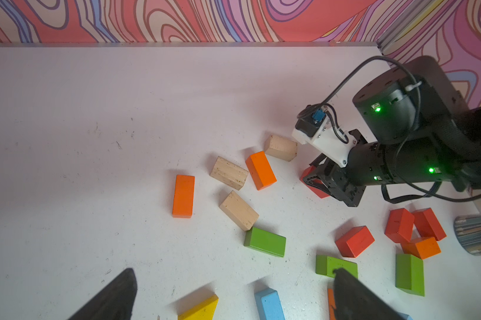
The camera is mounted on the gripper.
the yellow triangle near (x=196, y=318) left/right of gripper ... left
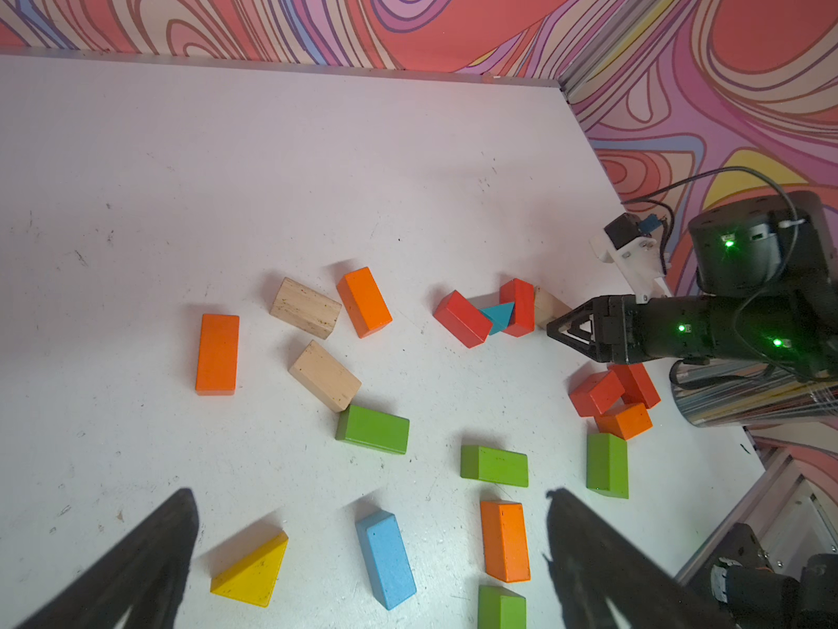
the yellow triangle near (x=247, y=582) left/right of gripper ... left
